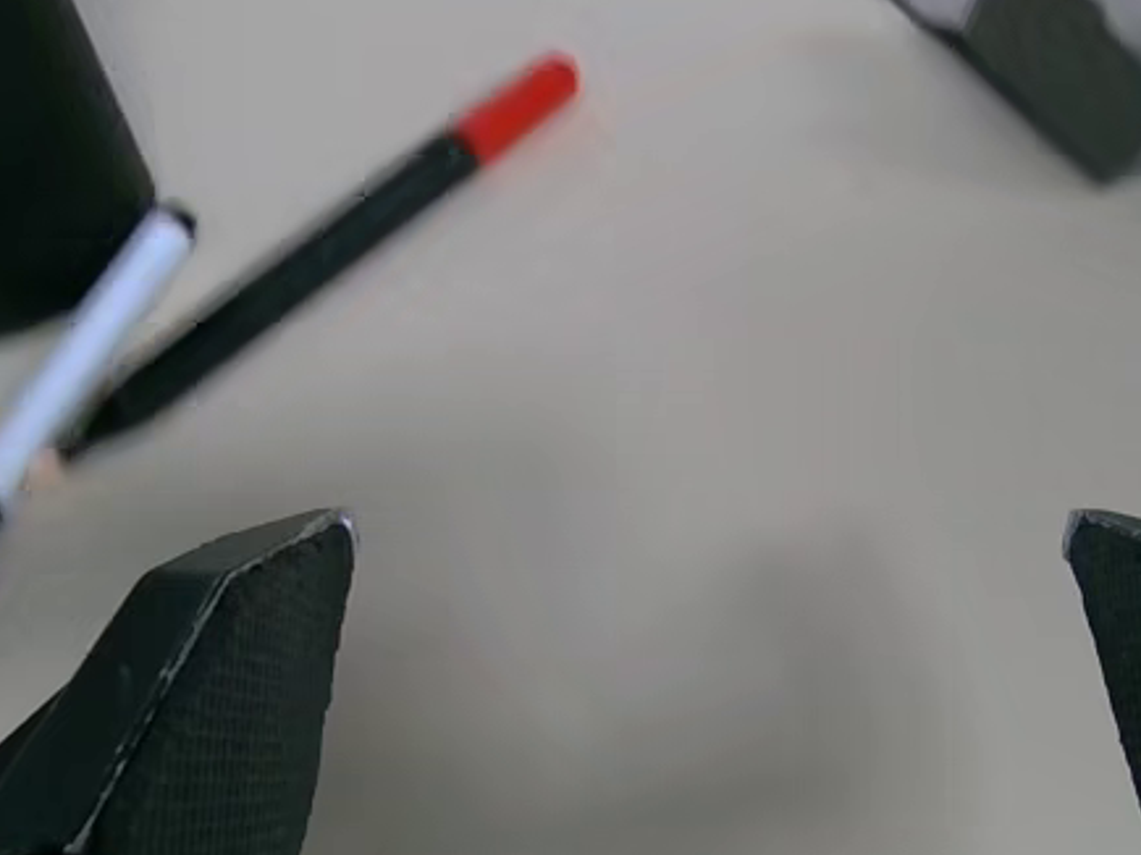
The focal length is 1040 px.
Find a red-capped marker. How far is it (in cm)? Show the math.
Location: (544, 87)
Opposite edges: (61, 453), (573, 65)
Span in the image = √((573 - 61)² + (453 - 65)²) = 642 px
Actual span ≈ 13.1 cm
Distance from the camera = focal length · actual span / span in the image = 1040 · 13.1 / 642 = 21.2 cm
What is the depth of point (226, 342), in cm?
19.0
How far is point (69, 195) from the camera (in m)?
0.189
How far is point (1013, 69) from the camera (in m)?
0.224
